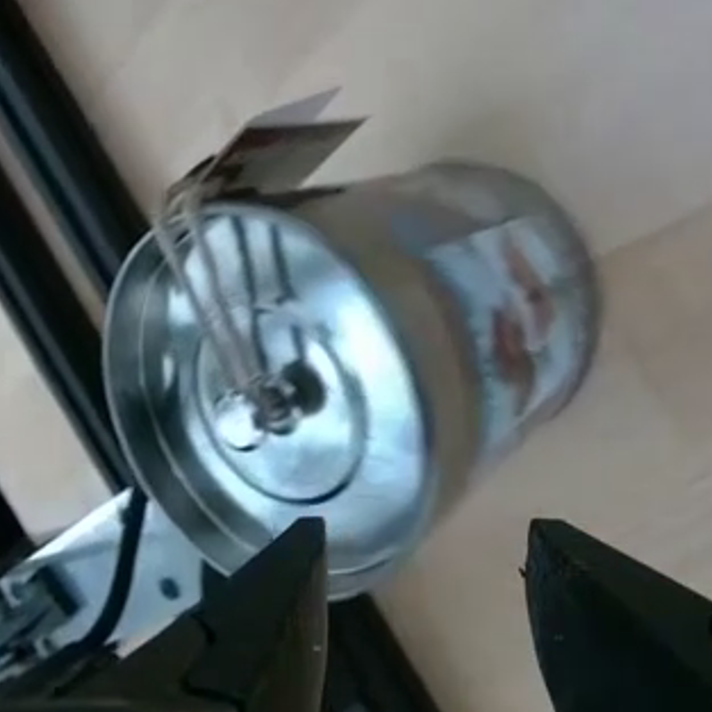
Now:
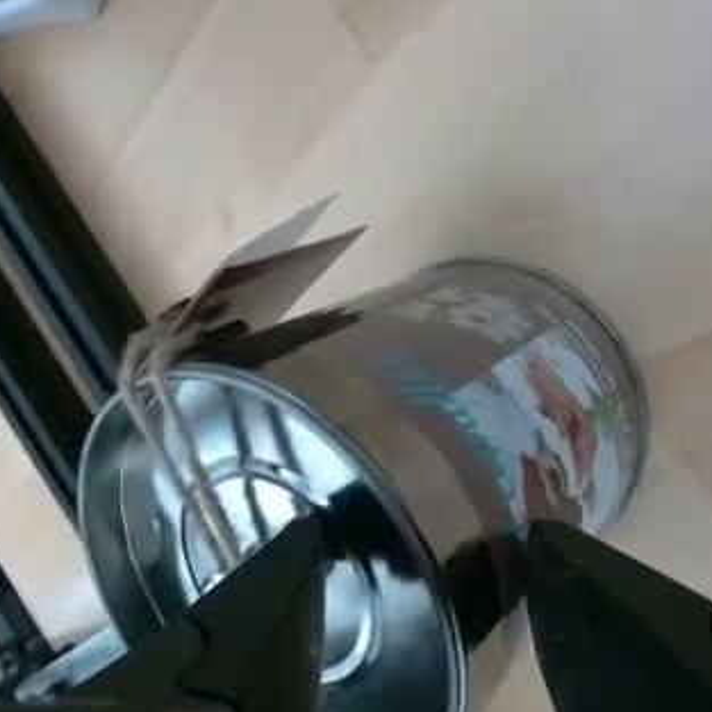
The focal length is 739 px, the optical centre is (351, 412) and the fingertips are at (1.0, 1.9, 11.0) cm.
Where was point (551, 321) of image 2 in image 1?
[524, 211]
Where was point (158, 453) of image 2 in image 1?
[182, 283]
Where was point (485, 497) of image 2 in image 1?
[460, 331]
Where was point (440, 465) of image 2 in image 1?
[426, 300]
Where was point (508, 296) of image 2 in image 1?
[488, 187]
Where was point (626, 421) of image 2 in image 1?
[581, 306]
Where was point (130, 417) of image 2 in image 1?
[160, 252]
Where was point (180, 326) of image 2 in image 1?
[206, 177]
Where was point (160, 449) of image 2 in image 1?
[185, 279]
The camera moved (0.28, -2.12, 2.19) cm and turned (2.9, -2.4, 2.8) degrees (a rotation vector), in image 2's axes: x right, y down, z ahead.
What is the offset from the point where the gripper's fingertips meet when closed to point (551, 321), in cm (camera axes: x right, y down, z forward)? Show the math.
Match in image 1: (524, 211)
Lens distortion: small
Without the rotation = (524, 211) rotated by (-2.9, 2.4, -2.8) degrees = (545, 240)
Shift in y = 240 − 321 = -81 px
Pixels from centre = 240 − 412 = -172 px
Depth = (focal length × move down − pixels from centre × move ahead) ÷ shift = (739 × (-2.12) − (-172) × 2.19) ÷ (-81) = (-1566.68 − (-376.68)) ÷ (-81) = -1190 ÷ (-81) = 14.7 cm
Right of the camera = (x − centre x) × depth ÷ focal length = (551 − 351) × 14.7 ÷ 739 = 4.0 cm
Down from the camera = (y − centre y) × depth ÷ focal length = (321 − 412) × 14.7 ÷ 739 = -1.8 cm
Offset = (right, down, depth) − fingertips = (4.0, -1.8, 14.7) − (1.0, 1.9, 11.0) = (3.0, -3.7, 3.7) cm
If I closed now, would that point be between the fingertips? no
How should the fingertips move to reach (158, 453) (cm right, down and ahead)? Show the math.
Match in image 1: (182, 283)
Lens distortion: small
Without the rotation = (182, 283) rotated by (-2.9, 2.4, -2.8) degrees = (210, 330)
Shift in y = 330 − 453 = -123 px
Pixels from centre = 330 − 412 = -82 px
Depth = (focal length × move down − pixels from centre × move ahead) ÷ shift = (739 × (-2.12) − (-82) × 2.19) ÷ (-123) = (-1566.68 − (-179.58)) ÷ (-123) = -1387.1 ÷ (-123) = 11.3 cm
Right of the camera = (x − centre x) × depth ÷ focal length = (158 − 351) × 11.3 ÷ 739 = -3.0 cm
Down from the camera = (y − centre y) × depth ÷ focal length = (453 − 412) × 11.3 ÷ 739 = 0.6 cm
Offset = (right, down, depth) − fingertips = (-3.0, 0.6, 11.3) − (1.0, 1.9, 11.0) = (-4.0, -1.3, 0.3) cm
If I closed now, would that point be between the fingertips? maybe
